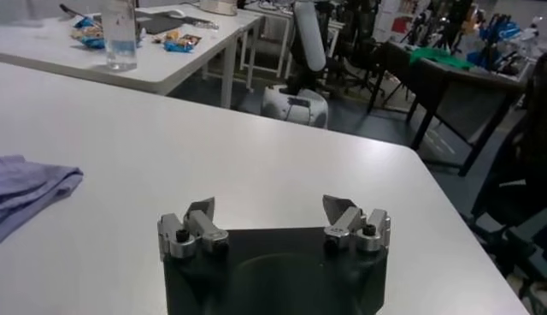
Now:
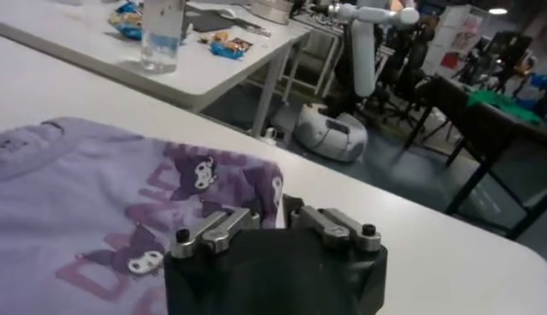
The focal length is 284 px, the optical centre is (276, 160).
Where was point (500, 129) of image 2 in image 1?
[436, 79]
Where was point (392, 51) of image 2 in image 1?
[341, 25]
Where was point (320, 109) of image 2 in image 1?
[280, 89]
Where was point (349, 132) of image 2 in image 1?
[310, 105]
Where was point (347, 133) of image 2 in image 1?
[308, 106]
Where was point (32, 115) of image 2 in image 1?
[42, 108]
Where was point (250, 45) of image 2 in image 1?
[199, 39]
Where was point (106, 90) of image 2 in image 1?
[87, 87]
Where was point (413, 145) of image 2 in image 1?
[374, 108]
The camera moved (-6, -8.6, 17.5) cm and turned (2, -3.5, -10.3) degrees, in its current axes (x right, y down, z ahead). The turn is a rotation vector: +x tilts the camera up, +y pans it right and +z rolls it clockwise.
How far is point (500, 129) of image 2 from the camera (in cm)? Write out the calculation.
Match in image 1: (436, 79)
Lens distortion: small
Without the rotation = (436, 79) rotated by (-2, 3.5, 10.3) degrees = (470, 119)
Parallax in x = 470 − 500 = -30 px
Pixels from centre = 470 − 276 = 194 px
Depth = (focal length × move right − pixels from centre × move ahead) / parallax = (284 × (-6) − 194 × 17.5) / (-30) = (-1704 − 3395) / (-30) = -5099 / (-30) = 170.0 cm
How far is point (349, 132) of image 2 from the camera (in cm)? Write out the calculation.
Match in image 1: (310, 105)
Lens distortion: small
Without the rotation = (310, 105) rotated by (-2, 3.5, 10.3) degrees = (336, 123)
Parallax in x = 336 − 349 = -13 px
Pixels from centre = 336 − 276 = 60 px
Depth = (focal length × move right − pixels from centre × move ahead) / parallax = (284 × (-6) − 60 × 17.5) / (-13) = (-1704 − 1050) / (-13) = -2754 / (-13) = 211.8 cm
